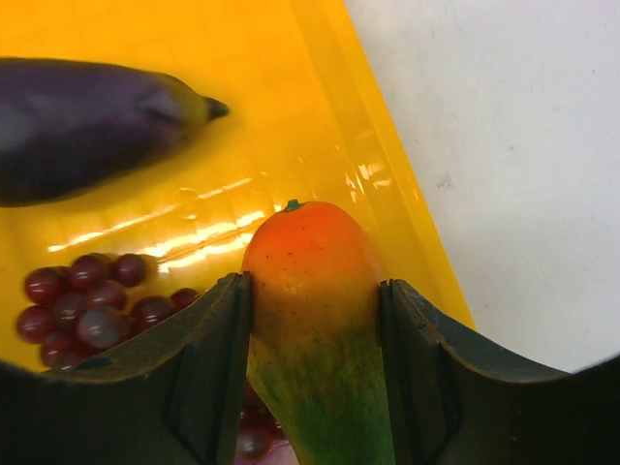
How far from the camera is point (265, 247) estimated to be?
0.477ft

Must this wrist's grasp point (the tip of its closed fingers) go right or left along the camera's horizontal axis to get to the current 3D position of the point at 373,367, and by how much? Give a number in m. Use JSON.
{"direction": "right", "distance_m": 0.019}

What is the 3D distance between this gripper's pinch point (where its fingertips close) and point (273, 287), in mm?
18

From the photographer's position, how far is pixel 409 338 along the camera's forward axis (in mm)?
97

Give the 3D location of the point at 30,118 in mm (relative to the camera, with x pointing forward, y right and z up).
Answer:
(204, -134, 55)

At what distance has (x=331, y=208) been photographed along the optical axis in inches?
6.22

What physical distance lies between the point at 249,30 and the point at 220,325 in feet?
0.79

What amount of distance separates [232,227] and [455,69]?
188 millimetres

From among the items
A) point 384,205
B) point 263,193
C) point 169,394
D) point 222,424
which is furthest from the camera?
point 263,193

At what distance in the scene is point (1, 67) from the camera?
0.21 m

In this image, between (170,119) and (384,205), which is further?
(384,205)

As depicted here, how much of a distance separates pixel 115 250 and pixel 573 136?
317mm

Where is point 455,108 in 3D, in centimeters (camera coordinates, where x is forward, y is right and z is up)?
(28.5, 10.1, 8.5)

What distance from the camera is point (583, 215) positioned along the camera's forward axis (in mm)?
285

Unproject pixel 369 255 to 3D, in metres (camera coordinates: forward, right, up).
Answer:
(0.149, 0.021, -0.008)

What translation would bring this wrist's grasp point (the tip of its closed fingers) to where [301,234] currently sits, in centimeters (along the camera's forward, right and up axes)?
(-0.5, -0.5, 1.7)

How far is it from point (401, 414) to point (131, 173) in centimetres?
20.3

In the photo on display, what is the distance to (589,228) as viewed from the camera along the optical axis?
28.5 centimetres

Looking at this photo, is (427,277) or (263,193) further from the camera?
(263,193)

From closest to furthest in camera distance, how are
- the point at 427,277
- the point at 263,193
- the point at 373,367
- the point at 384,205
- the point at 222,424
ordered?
the point at 222,424 → the point at 373,367 → the point at 427,277 → the point at 384,205 → the point at 263,193

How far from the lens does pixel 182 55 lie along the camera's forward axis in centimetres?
27.7

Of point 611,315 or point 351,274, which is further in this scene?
point 611,315

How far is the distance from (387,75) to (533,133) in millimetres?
110

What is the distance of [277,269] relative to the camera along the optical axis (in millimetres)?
139

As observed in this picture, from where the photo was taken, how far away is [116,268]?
0.24m

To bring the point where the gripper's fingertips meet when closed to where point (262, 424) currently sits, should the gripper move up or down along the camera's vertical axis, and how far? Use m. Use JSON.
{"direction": "down", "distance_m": 0.081}

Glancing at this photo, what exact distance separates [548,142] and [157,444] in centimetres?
30.9
